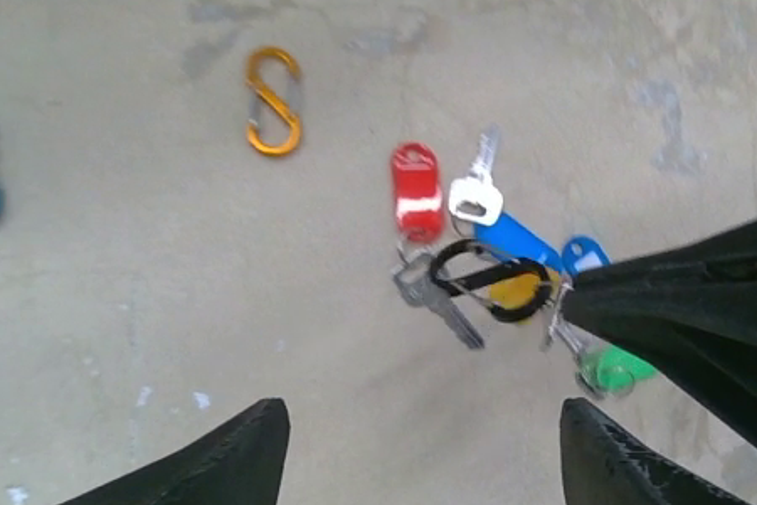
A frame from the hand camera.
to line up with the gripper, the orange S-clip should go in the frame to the right.
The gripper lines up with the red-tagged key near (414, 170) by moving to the left.
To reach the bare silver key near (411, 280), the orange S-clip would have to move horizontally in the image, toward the right.
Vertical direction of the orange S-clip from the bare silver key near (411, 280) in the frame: up
